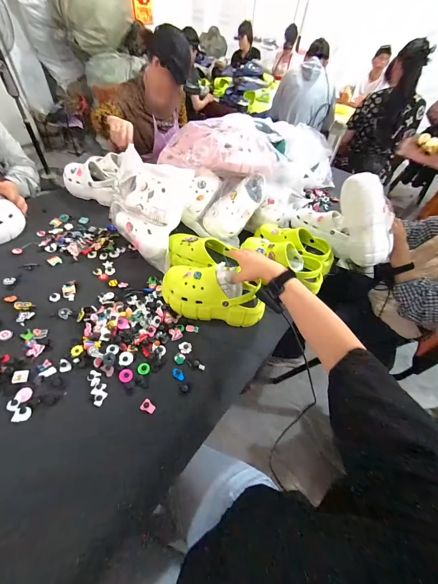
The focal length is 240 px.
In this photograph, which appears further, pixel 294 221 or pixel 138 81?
pixel 138 81

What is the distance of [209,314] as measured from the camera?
60.3 cm

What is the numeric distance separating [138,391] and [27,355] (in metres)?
0.257

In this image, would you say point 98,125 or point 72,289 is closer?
point 72,289

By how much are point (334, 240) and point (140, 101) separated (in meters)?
1.132

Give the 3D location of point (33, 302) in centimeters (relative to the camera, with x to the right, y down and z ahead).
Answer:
(-46.3, 2.6, 61.2)

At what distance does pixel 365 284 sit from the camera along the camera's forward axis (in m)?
1.222

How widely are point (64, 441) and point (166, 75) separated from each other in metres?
1.452

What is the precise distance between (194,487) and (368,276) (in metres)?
1.138

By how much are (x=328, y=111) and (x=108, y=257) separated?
195.6 centimetres

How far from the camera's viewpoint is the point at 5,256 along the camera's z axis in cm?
70.9

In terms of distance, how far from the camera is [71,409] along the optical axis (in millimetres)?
468

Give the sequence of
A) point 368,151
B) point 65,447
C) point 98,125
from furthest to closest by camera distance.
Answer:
point 368,151, point 98,125, point 65,447

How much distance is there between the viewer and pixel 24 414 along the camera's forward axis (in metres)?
0.454

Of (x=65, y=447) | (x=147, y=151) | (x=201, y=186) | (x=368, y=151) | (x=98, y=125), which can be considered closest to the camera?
(x=65, y=447)

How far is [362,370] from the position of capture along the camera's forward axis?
0.367 metres

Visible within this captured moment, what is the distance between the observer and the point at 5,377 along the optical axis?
0.490 m

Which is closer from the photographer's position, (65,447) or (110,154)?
(65,447)

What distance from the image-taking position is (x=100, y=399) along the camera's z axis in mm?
483

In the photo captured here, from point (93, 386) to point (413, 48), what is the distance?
7.827 feet

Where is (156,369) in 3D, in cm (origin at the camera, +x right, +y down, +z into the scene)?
(-13.7, 16.8, 53.3)

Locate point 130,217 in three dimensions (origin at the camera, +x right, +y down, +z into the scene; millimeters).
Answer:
(-246, -207, 680)

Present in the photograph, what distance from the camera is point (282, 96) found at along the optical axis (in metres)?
1.804
